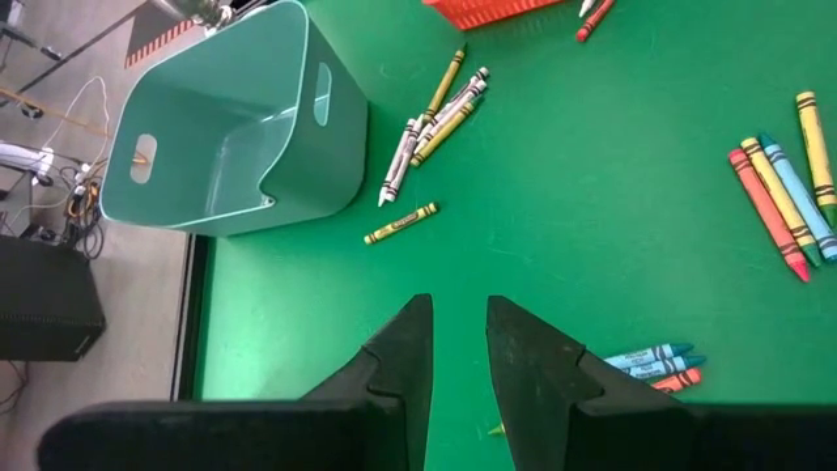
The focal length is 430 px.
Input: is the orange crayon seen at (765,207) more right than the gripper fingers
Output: yes
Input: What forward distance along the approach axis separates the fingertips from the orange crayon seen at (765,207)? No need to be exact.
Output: approximately 16 cm
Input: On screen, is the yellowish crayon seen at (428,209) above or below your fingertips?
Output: above
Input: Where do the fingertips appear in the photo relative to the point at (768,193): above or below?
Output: below
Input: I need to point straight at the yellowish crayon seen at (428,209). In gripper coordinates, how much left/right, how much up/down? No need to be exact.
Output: 1 cm left, 5 cm down
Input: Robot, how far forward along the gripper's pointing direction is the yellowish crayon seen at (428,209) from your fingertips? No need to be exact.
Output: approximately 27 cm
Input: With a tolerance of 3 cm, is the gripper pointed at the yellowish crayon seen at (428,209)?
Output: no
